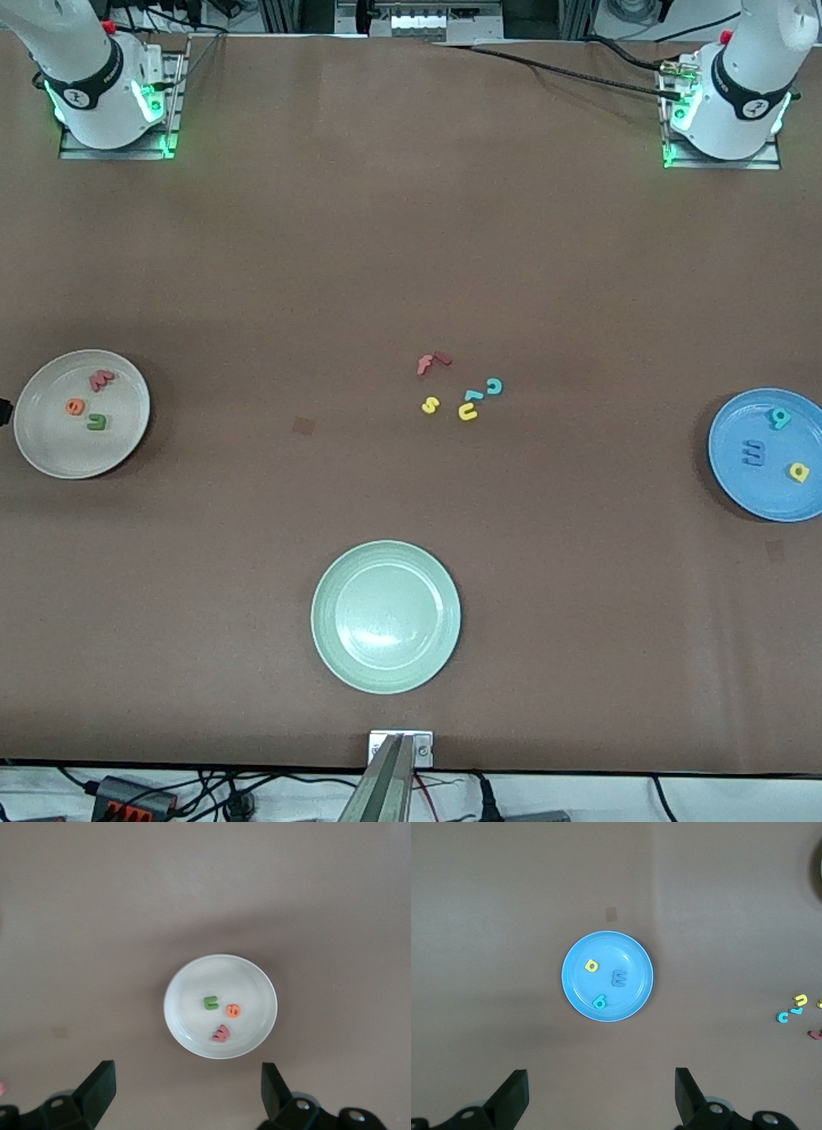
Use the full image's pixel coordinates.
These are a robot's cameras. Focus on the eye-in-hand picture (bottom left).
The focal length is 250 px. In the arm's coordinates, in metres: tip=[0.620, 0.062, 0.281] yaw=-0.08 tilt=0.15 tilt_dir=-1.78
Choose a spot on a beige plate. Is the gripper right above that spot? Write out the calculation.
Beige plate: at (192, 982)
Going straight down, the gripper lands at: (202, 969)
Gap right in the picture ≈ -0.016 m
Gap up in the picture ≈ -0.024 m
Picture right, in the arm's axes = (cos(yaw), sin(yaw)) = (cos(-0.08), sin(-0.08)) = (0.997, -0.080)
Picture up, in the arm's axes = (-sin(yaw), cos(yaw)) = (0.080, 0.997)
Move = gap right * picture right + gap up * picture up = -0.016 * (0.997, -0.080) + (-0.024) * (0.080, 0.997) = (-0.018, -0.023) m
Target = tip + move = (0.620, 0.062) + (-0.018, -0.023) = (0.602, 0.039) m
Length of the move = sqrt((-0.018)^2 + (-0.023)^2) = 0.029 m
Lined up (within 0.02 m)? 0.029 >= 0.02, so no
